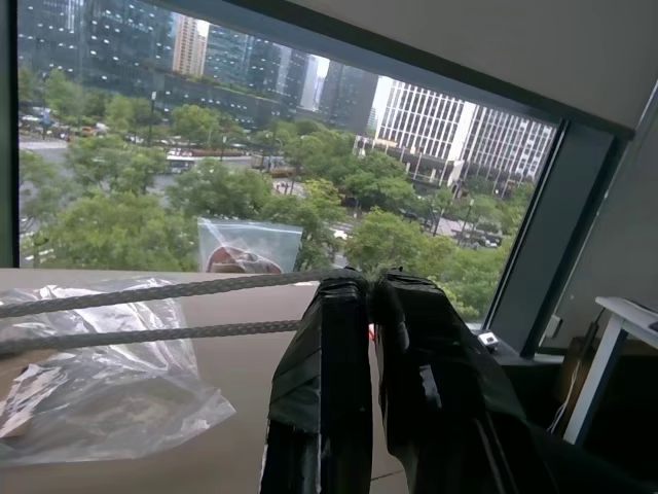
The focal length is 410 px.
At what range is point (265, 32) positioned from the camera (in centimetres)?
87.2

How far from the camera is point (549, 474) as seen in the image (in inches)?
2.30

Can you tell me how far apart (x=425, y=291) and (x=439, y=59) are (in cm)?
92.6

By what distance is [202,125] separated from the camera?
3.040 feet

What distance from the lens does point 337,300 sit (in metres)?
0.081

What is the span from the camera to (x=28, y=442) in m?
0.295

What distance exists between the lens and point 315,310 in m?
0.079

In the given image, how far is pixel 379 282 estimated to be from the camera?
8.8 centimetres

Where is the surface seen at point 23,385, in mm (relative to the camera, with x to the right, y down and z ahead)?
(-244, 111, 331)

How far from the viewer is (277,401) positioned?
2.48 inches

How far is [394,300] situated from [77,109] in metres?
0.958

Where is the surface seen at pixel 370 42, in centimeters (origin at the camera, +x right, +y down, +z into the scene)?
(9.8, -41.5, 81.5)

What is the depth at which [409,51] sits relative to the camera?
84.9 cm

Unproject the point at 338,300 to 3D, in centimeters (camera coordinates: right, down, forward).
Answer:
(0.3, 1.0, 8.1)
